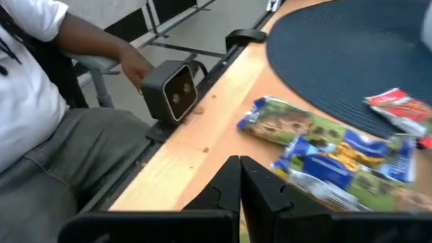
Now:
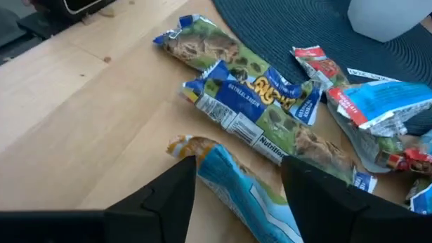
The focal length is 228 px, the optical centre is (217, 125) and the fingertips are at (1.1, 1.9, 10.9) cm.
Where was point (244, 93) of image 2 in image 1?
[328, 164]
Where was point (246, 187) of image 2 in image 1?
out of view
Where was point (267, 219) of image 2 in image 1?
out of view
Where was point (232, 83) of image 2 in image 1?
[314, 157]
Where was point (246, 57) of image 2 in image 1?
[322, 126]
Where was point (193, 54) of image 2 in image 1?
[273, 132]
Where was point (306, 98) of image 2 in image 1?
[397, 154]
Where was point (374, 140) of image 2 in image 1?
out of view
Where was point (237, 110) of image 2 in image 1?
[325, 180]
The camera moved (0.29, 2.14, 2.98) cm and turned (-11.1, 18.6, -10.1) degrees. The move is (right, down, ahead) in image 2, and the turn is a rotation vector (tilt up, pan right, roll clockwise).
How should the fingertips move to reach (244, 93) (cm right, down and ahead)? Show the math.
In image 1: (328, 164)
Lens distortion: small
Without the rotation = (328, 164) rotated by (11.1, -18.6, 10.1) degrees = (242, 128)
Shift in y = 128 - 93 = 35 px
Pixels from centre = 128 - 125 = 3 px
Depth = (focal length * move down - pixels from centre * move ahead) / shift = (228 * 2.14 - 3 * 2.98) / 35 = (487.92 - 8.94) / 35 = 478.98 / 35 = 13.7 cm
Right of the camera = (x - centre x) * depth / focal length = (244 - 217) * 13.7 / 228 = 1.6 cm
Down from the camera = (y - centre y) * depth / focal length = (93 - 125) * 13.7 / 228 = -1.9 cm
From the fingertips = (right, down, depth) - fingertips = (1.6, -1.9, 13.7) - (1.1, 1.9, 10.9) = (0.5, -3.8, 2.8) cm
Would closing now pinch that exact spot? no
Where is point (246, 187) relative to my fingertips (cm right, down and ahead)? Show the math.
In image 1: out of view, so can't triangulate
Depth: about 10.4 cm
Right of the camera = (x - centre x) * depth / focal length = (246 - 217) * 10.4 / 228 = 1.3 cm
Down from the camera = (y - centre y) * depth / focal length = (187 - 125) * 10.4 / 228 = 2.8 cm
From the fingertips = (right, down, depth) - fingertips = (1.3, 2.8, 10.4) - (1.1, 1.9, 10.9) = (0.2, 0.9, -0.5) cm
Would closing now pinch that exact spot? yes
